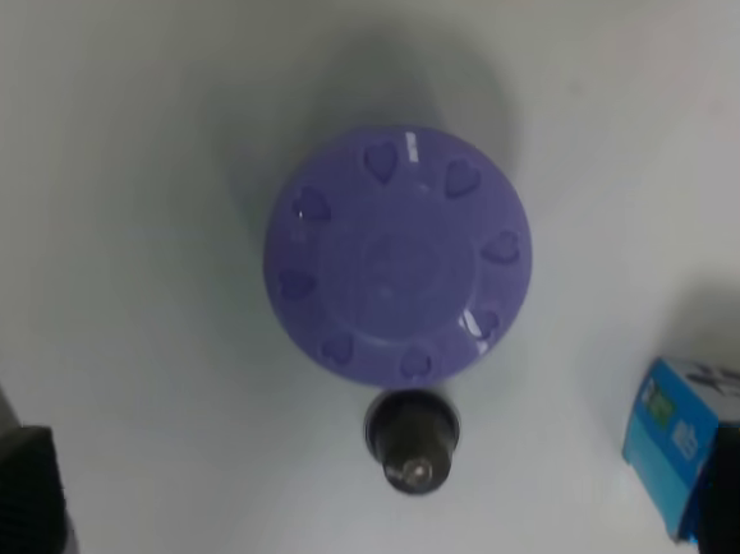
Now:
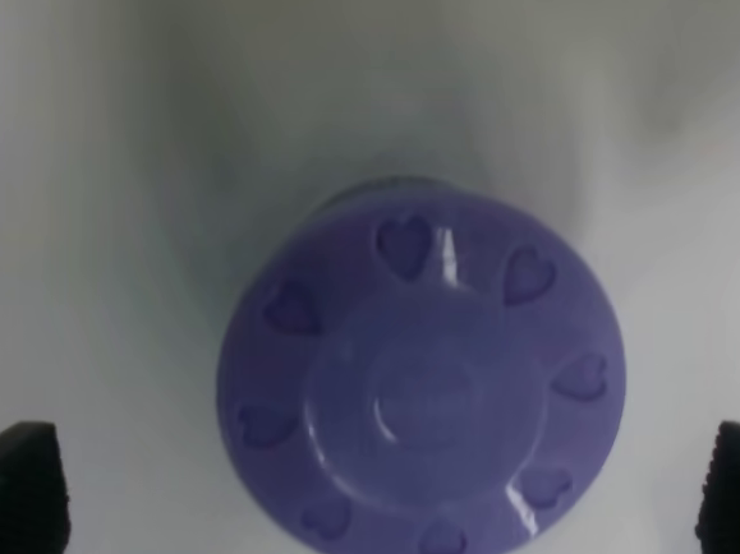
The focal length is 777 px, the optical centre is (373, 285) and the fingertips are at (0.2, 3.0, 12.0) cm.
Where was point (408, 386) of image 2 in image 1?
[387, 253]
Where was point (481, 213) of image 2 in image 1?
[429, 139]
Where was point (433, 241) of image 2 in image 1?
[399, 157]
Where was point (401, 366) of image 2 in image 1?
[382, 240]
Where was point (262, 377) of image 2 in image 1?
[293, 250]
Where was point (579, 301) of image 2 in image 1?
[496, 196]
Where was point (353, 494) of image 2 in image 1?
[354, 329]
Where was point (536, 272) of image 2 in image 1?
[466, 176]
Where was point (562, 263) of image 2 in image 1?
[485, 171]
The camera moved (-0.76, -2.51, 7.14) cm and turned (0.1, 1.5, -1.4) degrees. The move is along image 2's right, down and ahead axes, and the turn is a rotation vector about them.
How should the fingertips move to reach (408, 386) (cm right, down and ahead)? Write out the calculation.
Same point in image 1: (387, 253)
Lens distortion: small
With the camera's turn undone = (387, 253) rotated by (-0.1, -1.5, 1.4) degrees = (367, 254)
Parallax in y = 254 - 386 = -132 px
Pixels from centre = 254 - 285 = -31 px
Depth = (focal length × move down - pixels from centre × move ahead) / parallax = (777 × (-2.51) - (-31) × 7.14) / (-132) = (-1950.27 - (-221.34)) / (-132) = -1728.93 / (-132) = 13.1 cm
Right of the camera = (x - centre x) × depth / focal length = (408 - 373) × 13.1 / 777 = 0.6 cm
Down from the camera = (y - centre y) × depth / focal length = (386 - 285) × 13.1 / 777 = 1.7 cm
From the fingertips = (right, down, depth) - fingertips = (0.6, 1.7, 13.1) - (0.2, 3.0, 12.0) = (0.4, -1.3, 1.1) cm
Between the fingers? maybe
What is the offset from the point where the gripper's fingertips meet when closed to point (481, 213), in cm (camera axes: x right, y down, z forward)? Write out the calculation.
Same point in image 1: (429, 139)
Lens distortion: small
With the camera's turn undone = (429, 139) rotated by (-0.1, -1.5, 1.4) degrees = (412, 142)
Parallax in y = 142 - 213 = -71 px
Pixels from centre = 142 - 285 = -143 px
Depth = (focal length × move down - pixels from centre × move ahead) / parallax = (777 × (-2.51) - (-143) × 7.14) / (-71) = (-1950.27 - (-1021.02)) / (-71) = -929.25 / (-71) = 13.1 cm
Right of the camera = (x - centre x) × depth / focal length = (481 - 373) × 13.1 / 777 = 1.8 cm
Down from the camera = (y - centre y) × depth / focal length = (213 - 285) × 13.1 / 777 = -1.2 cm
From the fingertips = (right, down, depth) - fingertips = (1.8, -1.2, 13.1) - (0.2, 3.0, 12.0) = (1.6, -4.2, 1.1) cm
Between the fingers? no
